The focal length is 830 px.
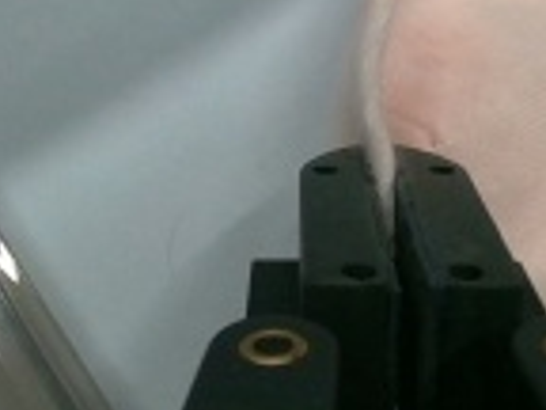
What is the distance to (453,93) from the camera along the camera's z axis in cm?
10.7

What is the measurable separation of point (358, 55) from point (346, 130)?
0.035 feet

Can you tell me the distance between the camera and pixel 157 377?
0.110 meters

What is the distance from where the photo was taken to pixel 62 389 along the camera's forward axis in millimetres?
109

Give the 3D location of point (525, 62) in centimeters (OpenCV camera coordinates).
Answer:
(3.4, -1.9, 10.8)

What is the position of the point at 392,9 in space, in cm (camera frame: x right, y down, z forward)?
(1.6, -2.7, 11.2)

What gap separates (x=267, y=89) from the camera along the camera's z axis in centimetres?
12.5

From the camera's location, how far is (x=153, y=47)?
129 mm

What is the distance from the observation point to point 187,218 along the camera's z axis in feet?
0.388

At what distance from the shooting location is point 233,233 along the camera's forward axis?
117 mm

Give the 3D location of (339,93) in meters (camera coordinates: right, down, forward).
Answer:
(0.010, -0.016, 0.118)

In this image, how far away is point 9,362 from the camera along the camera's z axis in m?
0.110

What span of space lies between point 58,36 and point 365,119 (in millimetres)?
55

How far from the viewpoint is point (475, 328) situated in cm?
7.2
